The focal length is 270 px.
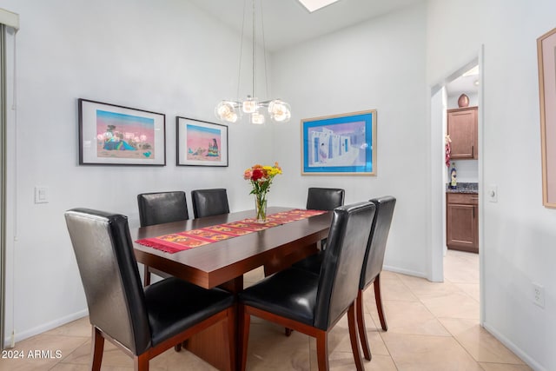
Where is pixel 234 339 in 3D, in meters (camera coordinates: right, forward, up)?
(-0.25, 1.59, -0.90)

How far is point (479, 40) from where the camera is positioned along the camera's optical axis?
2115 millimetres

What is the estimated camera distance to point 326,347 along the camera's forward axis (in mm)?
1324

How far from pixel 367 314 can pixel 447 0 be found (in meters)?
2.96

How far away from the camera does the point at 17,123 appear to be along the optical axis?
191 cm

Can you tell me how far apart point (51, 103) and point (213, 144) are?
1625mm

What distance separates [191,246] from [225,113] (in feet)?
4.16

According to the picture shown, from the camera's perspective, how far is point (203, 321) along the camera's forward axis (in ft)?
4.58

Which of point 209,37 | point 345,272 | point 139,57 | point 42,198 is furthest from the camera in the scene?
point 209,37

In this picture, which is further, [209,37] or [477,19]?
[209,37]

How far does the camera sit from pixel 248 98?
7.82 feet

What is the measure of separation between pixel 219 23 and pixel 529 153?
3462mm

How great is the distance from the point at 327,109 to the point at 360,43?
90 centimetres

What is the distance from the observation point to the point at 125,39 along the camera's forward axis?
8.32 feet

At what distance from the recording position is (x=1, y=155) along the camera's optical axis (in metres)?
1.83

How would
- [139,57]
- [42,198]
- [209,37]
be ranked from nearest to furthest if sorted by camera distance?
[42,198] → [139,57] → [209,37]

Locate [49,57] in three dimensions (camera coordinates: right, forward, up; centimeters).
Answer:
(-173, 206, 97)

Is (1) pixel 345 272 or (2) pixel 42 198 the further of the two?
(2) pixel 42 198

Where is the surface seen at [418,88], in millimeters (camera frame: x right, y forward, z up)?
(1587, 3082, 1101)

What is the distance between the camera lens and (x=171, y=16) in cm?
292

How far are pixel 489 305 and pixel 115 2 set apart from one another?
3989 mm

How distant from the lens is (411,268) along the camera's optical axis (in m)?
3.19

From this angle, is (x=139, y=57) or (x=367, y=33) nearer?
(x=139, y=57)
